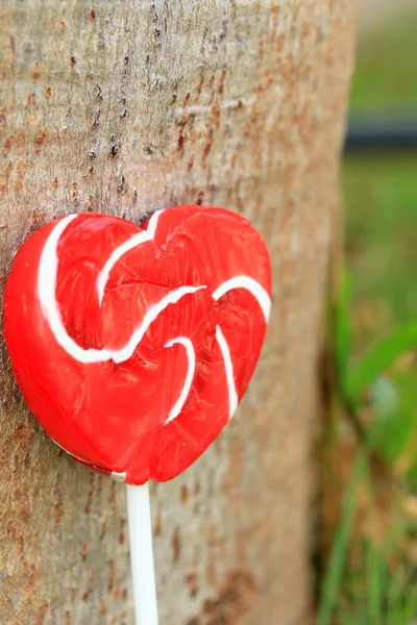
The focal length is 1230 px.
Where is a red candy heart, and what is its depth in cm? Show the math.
Pixel: (138, 333)
Endpoints: (63, 446), (221, 208)
Span in pixels = √((221 − 63)² + (446 − 208)²) = 286 px
Actual span ≈ 6.3 cm
Distance = focal length × actual span / span in pixels = 1230 × 6.3 / 286 = 27.1 cm
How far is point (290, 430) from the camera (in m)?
0.389
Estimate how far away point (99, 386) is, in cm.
26.4
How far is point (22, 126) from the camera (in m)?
0.267
